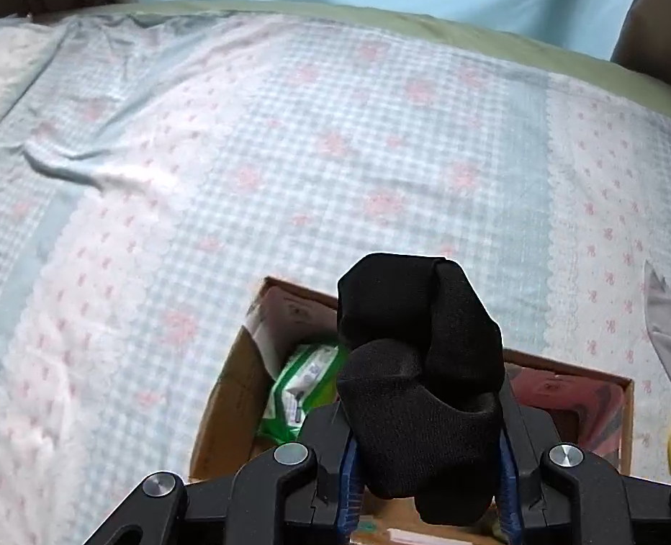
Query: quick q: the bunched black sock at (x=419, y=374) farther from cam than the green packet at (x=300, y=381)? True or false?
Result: false
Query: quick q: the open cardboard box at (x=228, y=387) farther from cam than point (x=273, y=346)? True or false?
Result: false
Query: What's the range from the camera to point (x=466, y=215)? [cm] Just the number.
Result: 48.9
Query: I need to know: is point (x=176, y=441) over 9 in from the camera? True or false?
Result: true
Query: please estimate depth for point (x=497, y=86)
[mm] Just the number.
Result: 592
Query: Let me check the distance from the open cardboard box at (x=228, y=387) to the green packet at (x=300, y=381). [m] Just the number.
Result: 0.060
